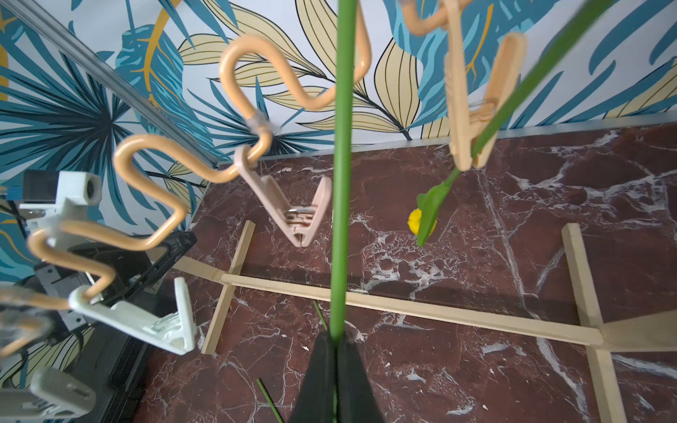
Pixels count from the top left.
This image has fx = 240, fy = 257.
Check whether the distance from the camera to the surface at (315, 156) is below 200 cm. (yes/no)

yes

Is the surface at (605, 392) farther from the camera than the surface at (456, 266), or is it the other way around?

surface at (456, 266)

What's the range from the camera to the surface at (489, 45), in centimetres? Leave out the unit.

37

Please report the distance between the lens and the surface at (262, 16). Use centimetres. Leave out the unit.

41

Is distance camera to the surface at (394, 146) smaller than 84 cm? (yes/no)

yes

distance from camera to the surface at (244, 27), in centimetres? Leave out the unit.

43

